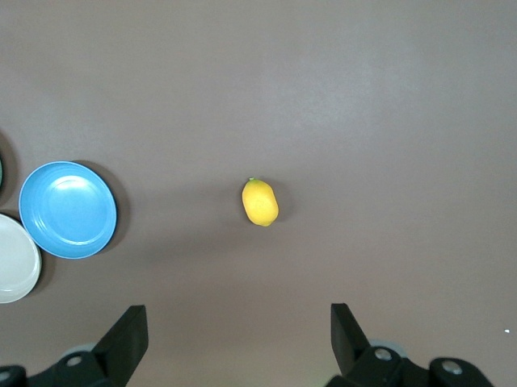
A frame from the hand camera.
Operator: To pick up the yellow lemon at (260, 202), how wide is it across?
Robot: 59 millimetres
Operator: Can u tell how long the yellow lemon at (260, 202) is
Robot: 92 millimetres
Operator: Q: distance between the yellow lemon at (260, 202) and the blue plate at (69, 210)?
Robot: 389 millimetres
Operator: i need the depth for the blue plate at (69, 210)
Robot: 618 millimetres
